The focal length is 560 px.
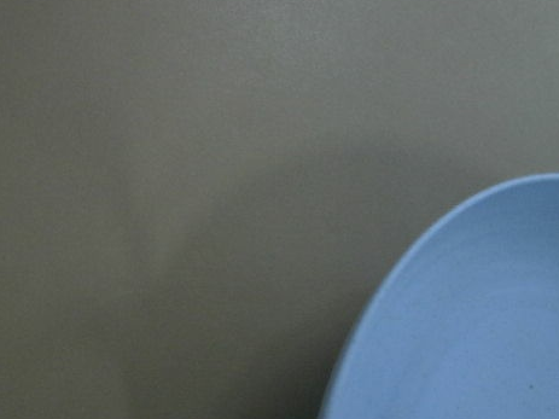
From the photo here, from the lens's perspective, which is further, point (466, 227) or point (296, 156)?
point (296, 156)

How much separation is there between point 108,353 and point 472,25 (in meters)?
0.223

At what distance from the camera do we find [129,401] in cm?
19.6

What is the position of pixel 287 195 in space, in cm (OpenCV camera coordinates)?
(0.3, -0.6, 23.0)

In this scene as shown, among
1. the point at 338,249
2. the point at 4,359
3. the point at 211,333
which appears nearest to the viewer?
the point at 4,359

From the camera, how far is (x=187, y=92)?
0.225 m

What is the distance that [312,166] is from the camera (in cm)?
23.6

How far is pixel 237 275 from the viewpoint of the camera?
217mm

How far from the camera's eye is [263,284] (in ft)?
0.721

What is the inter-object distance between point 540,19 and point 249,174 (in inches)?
7.02

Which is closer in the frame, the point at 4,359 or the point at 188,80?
the point at 4,359

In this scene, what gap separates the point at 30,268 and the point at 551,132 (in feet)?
0.801

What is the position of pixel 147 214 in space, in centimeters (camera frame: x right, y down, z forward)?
(-5.0, 0.2, 21.0)

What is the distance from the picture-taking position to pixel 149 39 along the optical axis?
0.733 feet

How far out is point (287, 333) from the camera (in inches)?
8.61

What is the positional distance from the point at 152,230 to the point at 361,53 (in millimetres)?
122

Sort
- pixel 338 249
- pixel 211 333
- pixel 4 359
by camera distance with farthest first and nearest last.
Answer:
pixel 338 249
pixel 211 333
pixel 4 359

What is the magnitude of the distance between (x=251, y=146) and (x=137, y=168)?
4.7 cm

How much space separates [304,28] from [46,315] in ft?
0.516

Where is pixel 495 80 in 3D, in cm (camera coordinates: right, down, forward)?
(10.4, -6.2, 27.6)

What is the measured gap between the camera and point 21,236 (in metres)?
0.195

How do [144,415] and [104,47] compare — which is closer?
[144,415]

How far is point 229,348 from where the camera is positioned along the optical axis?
21.0 cm
